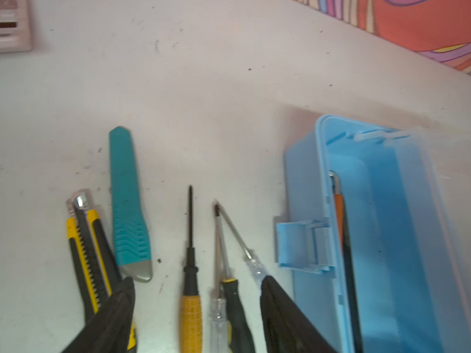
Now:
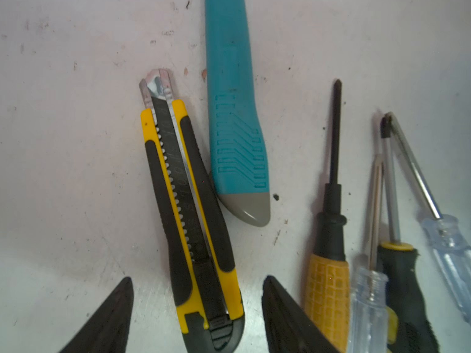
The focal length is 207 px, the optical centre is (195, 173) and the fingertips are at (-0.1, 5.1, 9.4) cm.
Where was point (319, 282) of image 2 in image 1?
[184, 313]
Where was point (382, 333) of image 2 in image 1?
[224, 338]
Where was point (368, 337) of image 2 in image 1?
[217, 343]
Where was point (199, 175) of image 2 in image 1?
[105, 256]
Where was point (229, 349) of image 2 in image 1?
out of view
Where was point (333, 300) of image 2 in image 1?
[189, 322]
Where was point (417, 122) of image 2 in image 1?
[236, 204]
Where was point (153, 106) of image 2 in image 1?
[75, 214]
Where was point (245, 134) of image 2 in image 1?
[132, 226]
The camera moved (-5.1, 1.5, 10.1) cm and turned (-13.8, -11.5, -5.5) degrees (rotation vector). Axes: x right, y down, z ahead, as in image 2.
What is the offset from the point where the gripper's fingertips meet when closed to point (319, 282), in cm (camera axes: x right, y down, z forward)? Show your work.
Same point in image 1: (184, 313)
Lens distortion: small
Without the rotation = (184, 313) rotated by (13.8, 11.5, 5.5) degrees = (215, 250)
Disparity in x = 215 − 319 = -104 px
Pixels from centre = 215 − 195 = 20 px
Depth = (focal length × move right − pixels from centre × move ahead) / disparity = (207 × (-5.1) − 20 × 10.1) / (-104) = (-1055.7 − 202) / (-104) = -1257.7 / (-104) = 12.1 cm
Right of the camera ≈ 7.3 cm
Down from the camera ≈ 6.0 cm
From the fingertips = (right, down, depth) − fingertips = (7.3, 6.0, 12.1) − (-0.1, 5.1, 9.4) = (7.4, 0.9, 2.7) cm
Between the fingers? no
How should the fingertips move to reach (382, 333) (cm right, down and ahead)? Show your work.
Same point in image 1: (224, 338)
Lens distortion: small
Without the rotation = (224, 338) rotated by (13.8, 11.5, 5.5) degrees = (248, 276)
Disparity in x = 248 − 382 = -134 px
Pixels from centre = 248 − 195 = 53 px
Depth = (focal length × move right − pixels from centre × move ahead) / disparity = (207 × (-5.1) − 53 × 10.1) / (-134) = (-1055.7 − 535.3) / (-134) = -1591 / (-134) = 11.9 cm
Right of the camera ≈ 10.7 cm
Down from the camera ≈ 8.7 cm
From the fingertips = (right, down, depth) − fingertips = (10.7, 8.7, 11.9) − (-0.1, 5.1, 9.4) = (10.8, 3.6, 2.5) cm
Between the fingers? no
